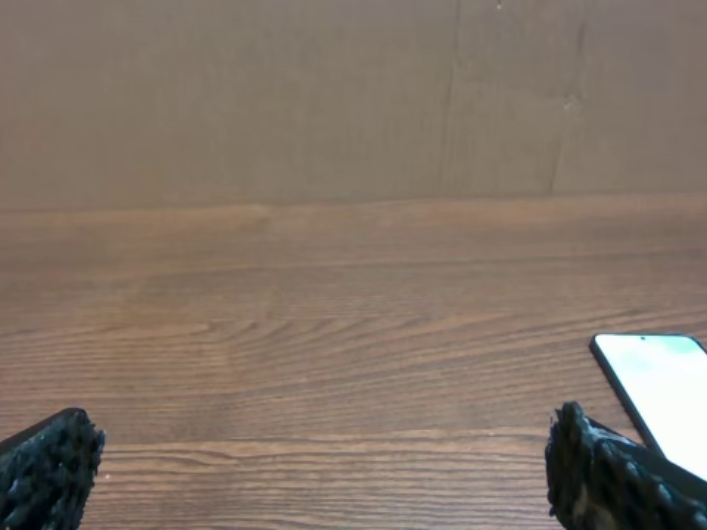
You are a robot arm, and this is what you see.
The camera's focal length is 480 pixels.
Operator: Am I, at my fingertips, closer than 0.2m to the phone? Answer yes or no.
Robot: no
